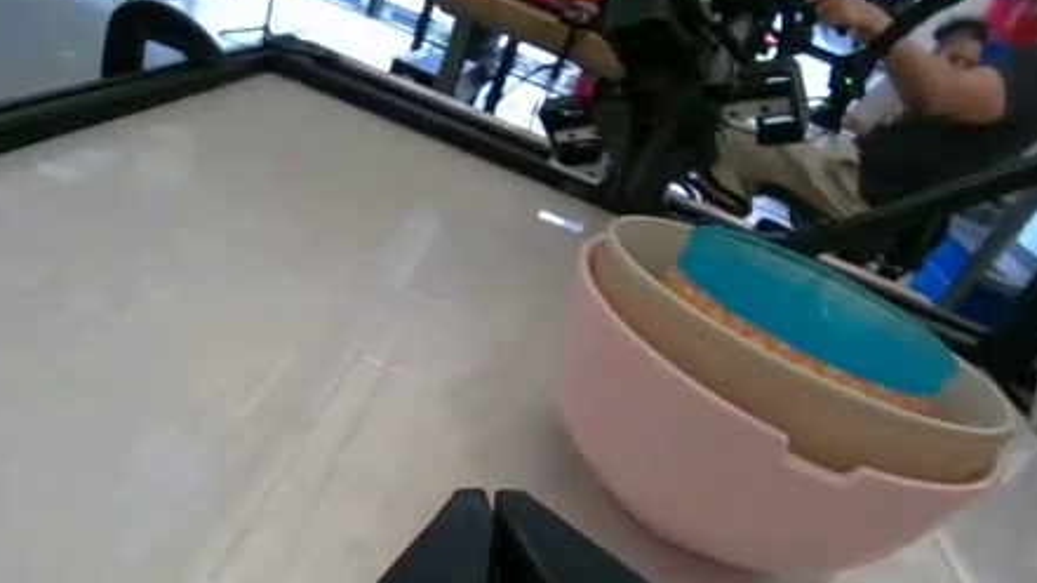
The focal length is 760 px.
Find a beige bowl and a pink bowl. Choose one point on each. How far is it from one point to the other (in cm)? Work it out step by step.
Beige bowl: pixel (850, 433), depth ≈ 25.5 cm
Pink bowl: pixel (699, 468), depth ≈ 27.6 cm
Gap in the image plane ≈ 4.6 cm
Depth gap = 27.6 - 25.5 = 2.1 cm
Distance = sqrt(gap in the image plane^2 + depth gap^2) = sqrt(4.6^2 + 2.1^2) = 5.1 cm
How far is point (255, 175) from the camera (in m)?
0.525
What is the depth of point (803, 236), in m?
0.691
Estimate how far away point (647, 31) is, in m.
0.502
